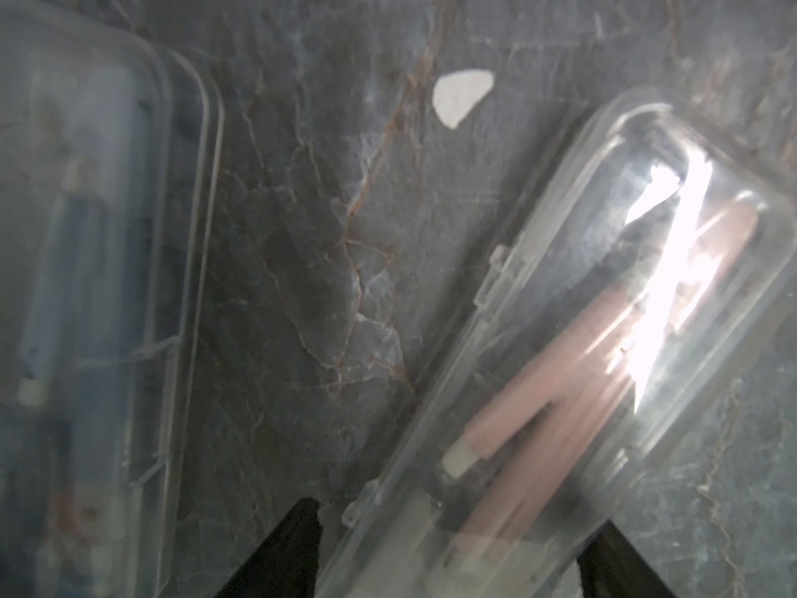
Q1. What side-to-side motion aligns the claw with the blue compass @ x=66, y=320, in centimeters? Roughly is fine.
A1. 9 centimeters to the left.

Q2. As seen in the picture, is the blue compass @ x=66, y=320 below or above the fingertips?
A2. Above.

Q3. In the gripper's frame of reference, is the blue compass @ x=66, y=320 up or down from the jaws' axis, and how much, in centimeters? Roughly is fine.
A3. 5 centimeters up.

